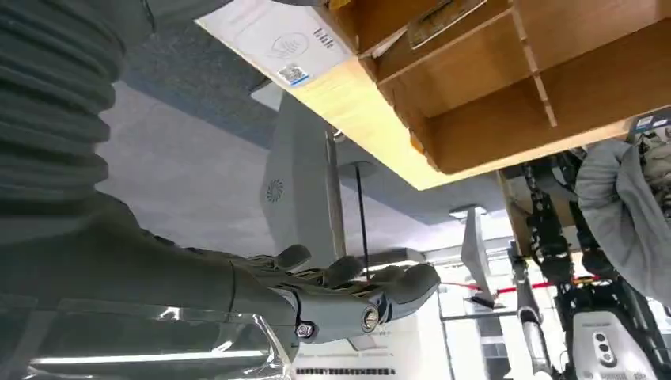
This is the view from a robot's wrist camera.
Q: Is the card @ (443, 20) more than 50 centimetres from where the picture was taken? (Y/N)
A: N
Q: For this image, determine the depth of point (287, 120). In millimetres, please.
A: 1379 millimetres
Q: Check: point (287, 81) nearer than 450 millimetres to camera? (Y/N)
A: Y
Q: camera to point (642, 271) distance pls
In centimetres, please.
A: 91.2 centimetres
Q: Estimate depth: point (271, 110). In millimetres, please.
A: 1692 millimetres
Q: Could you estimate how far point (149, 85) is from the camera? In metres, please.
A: 1.467 metres
